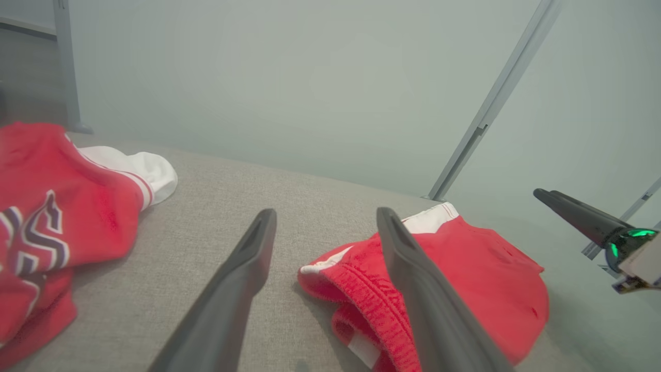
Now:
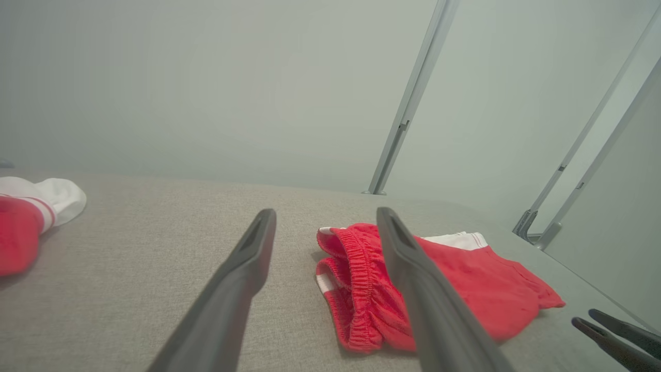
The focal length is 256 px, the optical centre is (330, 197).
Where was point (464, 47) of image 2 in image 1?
[564, 49]
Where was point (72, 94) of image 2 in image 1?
[155, 67]
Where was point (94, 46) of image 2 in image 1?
[182, 19]
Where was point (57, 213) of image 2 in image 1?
[154, 192]
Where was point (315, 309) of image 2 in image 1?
hidden
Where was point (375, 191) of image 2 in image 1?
[435, 197]
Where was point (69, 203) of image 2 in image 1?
[166, 183]
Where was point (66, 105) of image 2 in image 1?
[149, 76]
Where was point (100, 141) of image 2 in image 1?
[176, 116]
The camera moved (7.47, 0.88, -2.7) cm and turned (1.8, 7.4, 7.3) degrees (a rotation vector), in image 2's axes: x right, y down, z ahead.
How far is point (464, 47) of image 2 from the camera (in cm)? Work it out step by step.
Same point in image 1: (564, 49)
Lens distortion: too large to triangulate
Depth: about 73.5 cm
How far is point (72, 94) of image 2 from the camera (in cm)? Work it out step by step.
Same point in image 1: (155, 67)
Lens distortion: too large to triangulate
Depth: about 48.9 cm
